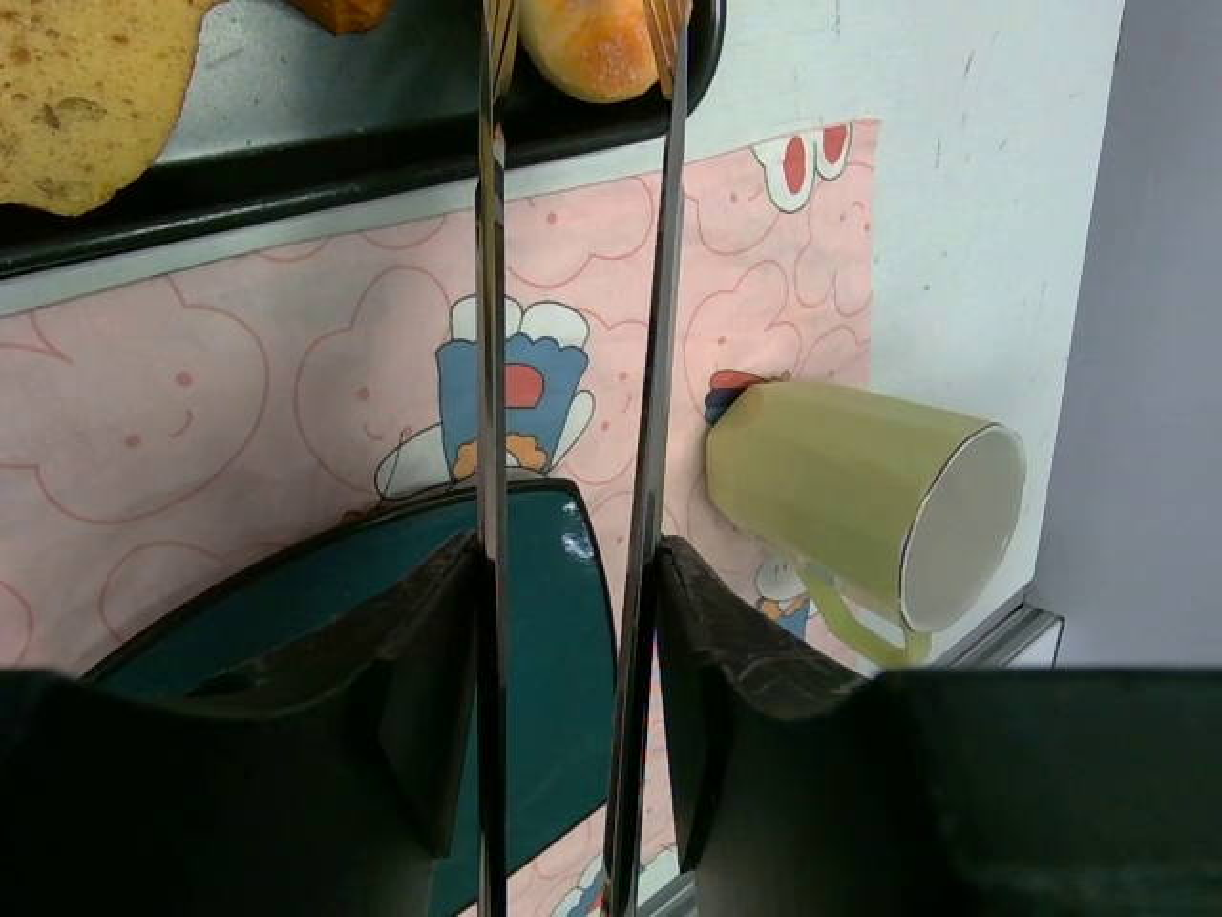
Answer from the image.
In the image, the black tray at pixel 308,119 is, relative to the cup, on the left.
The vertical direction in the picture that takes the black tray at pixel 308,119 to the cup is down.
